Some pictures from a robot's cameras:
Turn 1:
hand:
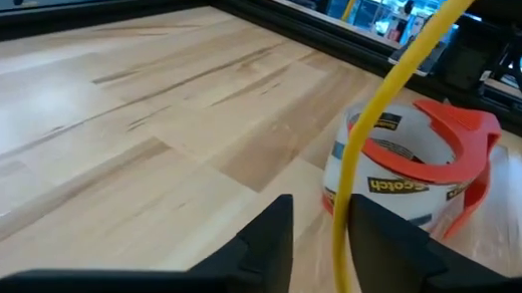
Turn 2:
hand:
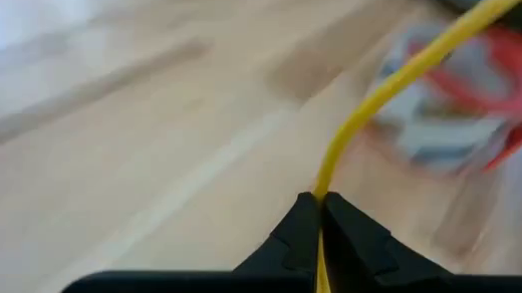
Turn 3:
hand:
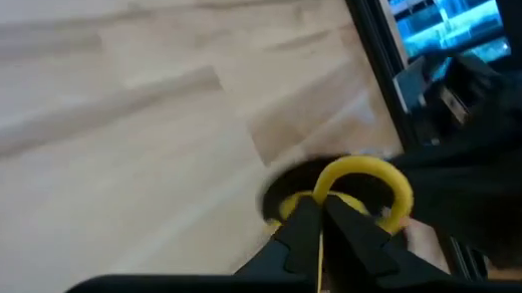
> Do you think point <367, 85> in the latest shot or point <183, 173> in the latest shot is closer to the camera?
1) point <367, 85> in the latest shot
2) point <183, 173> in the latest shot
2) point <183, 173> in the latest shot
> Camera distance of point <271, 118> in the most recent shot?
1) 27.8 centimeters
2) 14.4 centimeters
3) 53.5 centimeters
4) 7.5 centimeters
1) 27.8 centimeters
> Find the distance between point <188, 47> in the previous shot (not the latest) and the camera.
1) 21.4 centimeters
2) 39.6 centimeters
1) 21.4 centimeters
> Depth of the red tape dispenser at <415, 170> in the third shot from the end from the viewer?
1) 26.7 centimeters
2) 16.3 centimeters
2) 16.3 centimeters
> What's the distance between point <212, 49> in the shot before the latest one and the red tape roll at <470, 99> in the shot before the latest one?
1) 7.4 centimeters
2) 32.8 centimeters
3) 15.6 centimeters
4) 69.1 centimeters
3) 15.6 centimeters
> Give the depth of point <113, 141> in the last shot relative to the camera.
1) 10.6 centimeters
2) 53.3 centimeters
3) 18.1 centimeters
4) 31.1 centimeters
3) 18.1 centimeters
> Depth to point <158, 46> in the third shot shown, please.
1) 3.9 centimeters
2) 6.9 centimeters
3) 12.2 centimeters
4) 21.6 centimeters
4) 21.6 centimeters
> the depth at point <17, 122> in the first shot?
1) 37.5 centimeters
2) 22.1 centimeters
2) 22.1 centimeters
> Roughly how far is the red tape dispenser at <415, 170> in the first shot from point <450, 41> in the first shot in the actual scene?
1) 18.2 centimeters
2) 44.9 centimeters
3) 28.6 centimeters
3) 28.6 centimeters
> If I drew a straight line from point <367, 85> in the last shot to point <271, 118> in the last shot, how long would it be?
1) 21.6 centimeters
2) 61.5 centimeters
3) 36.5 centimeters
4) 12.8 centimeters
1) 21.6 centimeters
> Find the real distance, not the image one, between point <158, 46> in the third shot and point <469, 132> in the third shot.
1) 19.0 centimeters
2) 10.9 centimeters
1) 19.0 centimeters
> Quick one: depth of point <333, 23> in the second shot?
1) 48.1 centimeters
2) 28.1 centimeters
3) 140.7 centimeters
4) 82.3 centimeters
2) 28.1 centimeters
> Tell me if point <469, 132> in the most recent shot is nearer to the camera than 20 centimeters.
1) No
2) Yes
2) Yes
